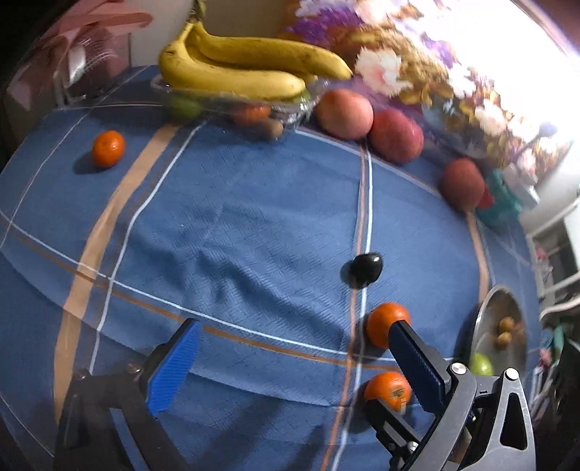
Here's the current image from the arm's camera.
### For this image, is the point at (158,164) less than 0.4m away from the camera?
Yep.

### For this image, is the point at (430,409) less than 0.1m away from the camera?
Yep.

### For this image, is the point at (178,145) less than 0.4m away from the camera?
Yep.

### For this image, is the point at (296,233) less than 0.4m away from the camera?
Yep.

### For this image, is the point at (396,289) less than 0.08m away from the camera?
Nope.

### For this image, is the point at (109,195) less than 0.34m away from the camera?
Yep.

